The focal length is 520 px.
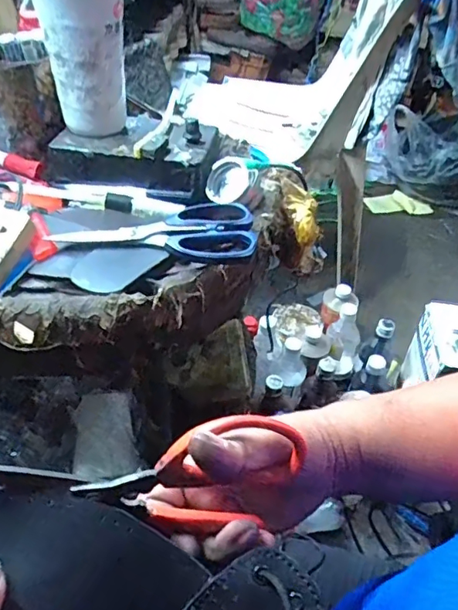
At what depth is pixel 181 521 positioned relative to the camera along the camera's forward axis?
282mm

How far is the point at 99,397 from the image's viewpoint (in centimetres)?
56.9

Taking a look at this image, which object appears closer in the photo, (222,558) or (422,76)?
(222,558)

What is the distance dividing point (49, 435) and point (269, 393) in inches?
14.85

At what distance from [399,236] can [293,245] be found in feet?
3.39

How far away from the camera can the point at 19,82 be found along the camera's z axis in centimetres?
51.2

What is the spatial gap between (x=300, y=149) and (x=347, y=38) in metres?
0.28

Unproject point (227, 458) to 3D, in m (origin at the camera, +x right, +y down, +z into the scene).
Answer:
(-0.001, 0.073, 0.249)

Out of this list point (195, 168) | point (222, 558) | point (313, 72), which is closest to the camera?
point (222, 558)

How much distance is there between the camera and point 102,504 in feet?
0.84

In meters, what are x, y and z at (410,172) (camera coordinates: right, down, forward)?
(0.537, -0.392, 1.499)

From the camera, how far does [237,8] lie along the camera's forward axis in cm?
160.1

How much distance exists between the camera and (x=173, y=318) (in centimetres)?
42.6

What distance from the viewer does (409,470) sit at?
0.32m

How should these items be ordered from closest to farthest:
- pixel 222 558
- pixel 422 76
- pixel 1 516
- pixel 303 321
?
pixel 1 516 → pixel 222 558 → pixel 422 76 → pixel 303 321

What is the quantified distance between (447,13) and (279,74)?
3.818ft

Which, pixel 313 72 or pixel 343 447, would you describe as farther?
pixel 313 72

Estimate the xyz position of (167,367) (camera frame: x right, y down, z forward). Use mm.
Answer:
(-76, 79, 652)

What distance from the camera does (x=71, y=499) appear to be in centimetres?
25.2

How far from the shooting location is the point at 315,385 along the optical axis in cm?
86.8

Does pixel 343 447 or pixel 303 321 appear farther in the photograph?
pixel 303 321

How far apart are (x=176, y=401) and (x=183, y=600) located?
1.256 ft

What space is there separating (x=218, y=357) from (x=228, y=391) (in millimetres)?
49
